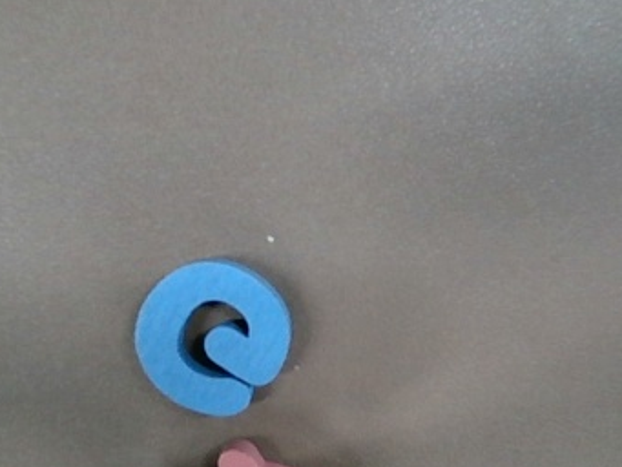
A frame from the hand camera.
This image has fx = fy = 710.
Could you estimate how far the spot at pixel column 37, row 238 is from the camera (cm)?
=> 15.1 centimeters
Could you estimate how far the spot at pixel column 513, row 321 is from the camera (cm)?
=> 15.4 centimeters
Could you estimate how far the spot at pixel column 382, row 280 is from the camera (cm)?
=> 15.3 centimeters
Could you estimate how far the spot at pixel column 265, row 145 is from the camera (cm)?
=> 15.1 centimeters
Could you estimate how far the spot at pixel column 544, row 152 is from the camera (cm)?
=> 15.1 centimeters
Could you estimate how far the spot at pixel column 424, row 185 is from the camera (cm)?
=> 15.2 centimeters
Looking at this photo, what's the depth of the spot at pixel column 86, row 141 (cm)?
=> 15.0 centimeters
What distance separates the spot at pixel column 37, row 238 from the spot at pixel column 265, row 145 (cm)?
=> 5.3 centimeters
